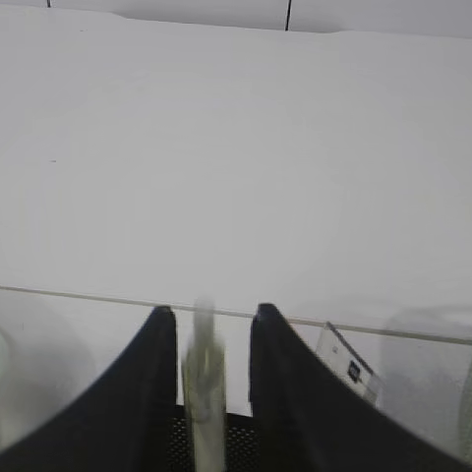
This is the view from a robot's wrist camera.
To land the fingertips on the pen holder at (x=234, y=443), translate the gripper one centimetre right, eight centimetres down and three centimetres forward.
